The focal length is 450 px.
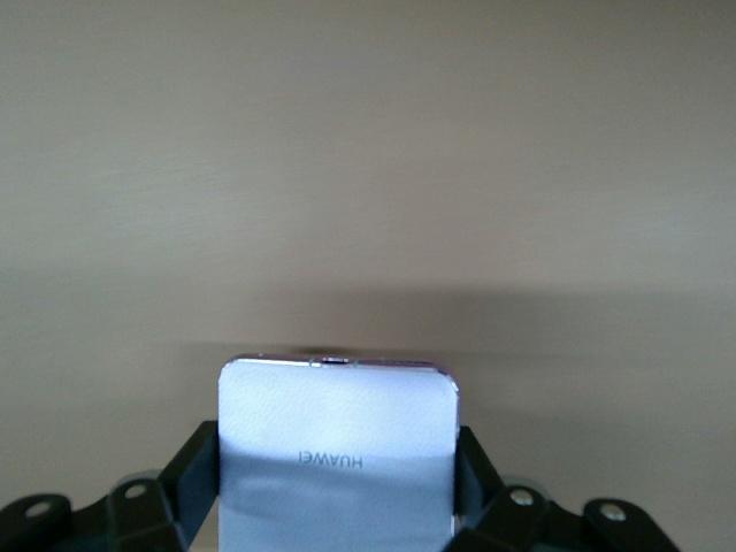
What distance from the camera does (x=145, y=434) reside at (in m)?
0.19

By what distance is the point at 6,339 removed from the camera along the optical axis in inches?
7.35

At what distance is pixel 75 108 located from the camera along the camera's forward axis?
0.601ft

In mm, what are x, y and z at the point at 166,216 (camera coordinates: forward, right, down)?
(185, -85, -25)

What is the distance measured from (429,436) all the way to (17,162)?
0.20 m

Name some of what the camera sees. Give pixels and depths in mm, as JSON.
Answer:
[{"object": "phone", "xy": [336, 427], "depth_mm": 136}]

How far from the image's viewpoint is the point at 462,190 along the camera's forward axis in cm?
18.5

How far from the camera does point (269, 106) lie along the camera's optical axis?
18.3cm

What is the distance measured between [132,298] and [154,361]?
2.8 centimetres

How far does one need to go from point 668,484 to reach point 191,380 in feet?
0.69

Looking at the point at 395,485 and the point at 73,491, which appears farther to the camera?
the point at 73,491

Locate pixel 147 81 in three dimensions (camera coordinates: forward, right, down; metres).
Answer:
(0.183, -0.093, -0.082)

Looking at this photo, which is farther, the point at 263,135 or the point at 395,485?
the point at 263,135

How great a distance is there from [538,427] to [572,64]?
153mm

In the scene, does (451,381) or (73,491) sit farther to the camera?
(73,491)

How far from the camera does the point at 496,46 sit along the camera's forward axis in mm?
182

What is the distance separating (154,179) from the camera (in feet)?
0.60

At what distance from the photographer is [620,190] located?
0.18 meters
